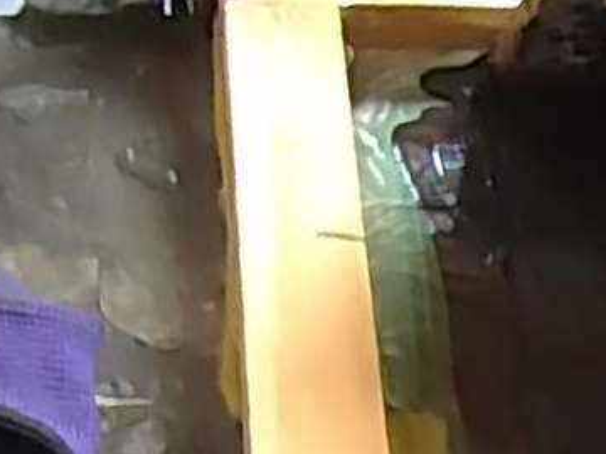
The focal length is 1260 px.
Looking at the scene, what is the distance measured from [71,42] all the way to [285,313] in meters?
0.13

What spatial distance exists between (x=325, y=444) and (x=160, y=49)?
0.15m

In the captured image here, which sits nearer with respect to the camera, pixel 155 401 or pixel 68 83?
pixel 155 401

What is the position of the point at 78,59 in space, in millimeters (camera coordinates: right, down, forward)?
(-70, -53, 396)

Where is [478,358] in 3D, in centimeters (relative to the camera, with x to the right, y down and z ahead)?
(4.9, 3.7, 35.4)

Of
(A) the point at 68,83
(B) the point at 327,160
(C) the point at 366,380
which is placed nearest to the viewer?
(C) the point at 366,380

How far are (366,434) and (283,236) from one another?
0.194ft

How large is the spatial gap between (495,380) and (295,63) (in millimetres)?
108

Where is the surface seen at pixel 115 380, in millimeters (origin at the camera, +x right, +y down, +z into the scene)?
(-50, 41, 340)

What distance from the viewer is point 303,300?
329 mm

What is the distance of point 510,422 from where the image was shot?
35.3cm

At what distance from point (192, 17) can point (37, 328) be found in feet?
0.42

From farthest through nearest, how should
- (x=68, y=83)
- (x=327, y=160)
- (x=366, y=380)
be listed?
1. (x=68, y=83)
2. (x=327, y=160)
3. (x=366, y=380)

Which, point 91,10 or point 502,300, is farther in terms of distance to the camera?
point 91,10

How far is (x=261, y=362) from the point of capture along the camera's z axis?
1.049ft

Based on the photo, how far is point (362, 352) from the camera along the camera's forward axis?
324 millimetres

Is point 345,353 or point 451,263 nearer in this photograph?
point 345,353

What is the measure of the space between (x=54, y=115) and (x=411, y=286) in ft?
0.40

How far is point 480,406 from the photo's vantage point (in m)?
0.35

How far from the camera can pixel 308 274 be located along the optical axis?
33.3 centimetres

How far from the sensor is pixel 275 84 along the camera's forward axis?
0.36 metres

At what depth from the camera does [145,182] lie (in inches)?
14.73

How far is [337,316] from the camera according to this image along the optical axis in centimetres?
32.7
